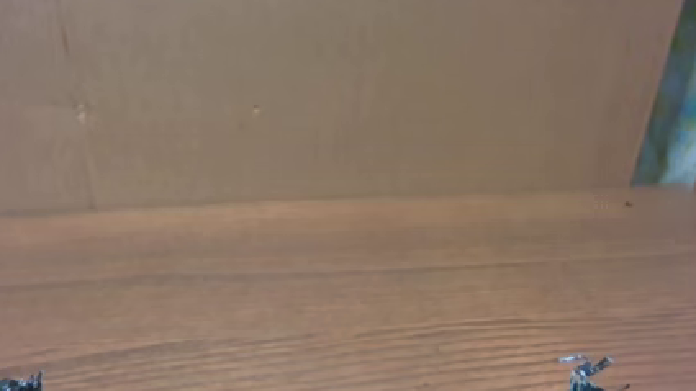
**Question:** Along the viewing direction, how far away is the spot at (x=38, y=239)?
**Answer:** ~52.9 cm

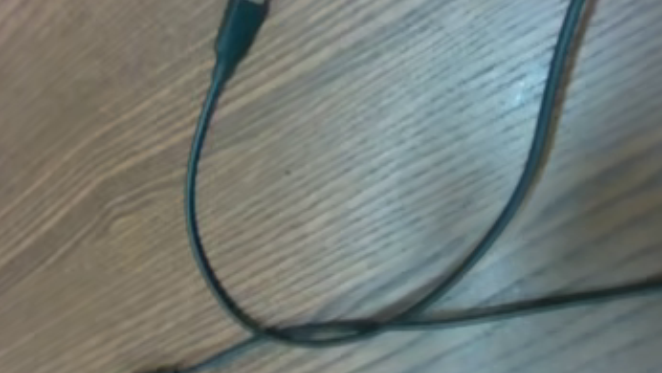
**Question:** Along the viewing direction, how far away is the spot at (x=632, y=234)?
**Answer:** ~22.8 cm

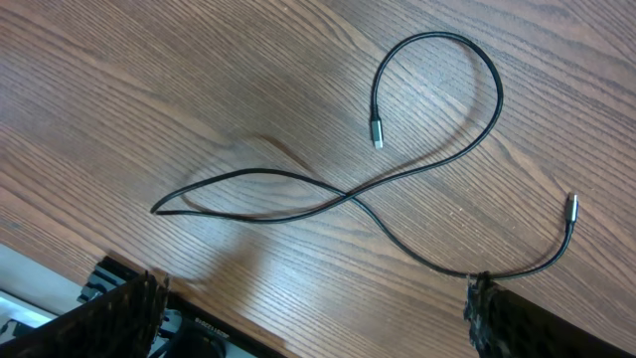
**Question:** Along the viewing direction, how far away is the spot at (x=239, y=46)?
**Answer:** ~31.6 cm

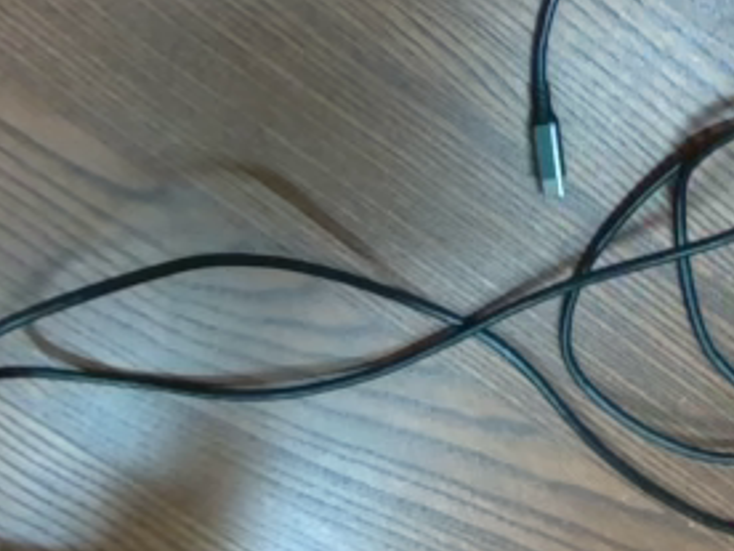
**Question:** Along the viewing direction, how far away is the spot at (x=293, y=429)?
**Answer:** ~37.4 cm

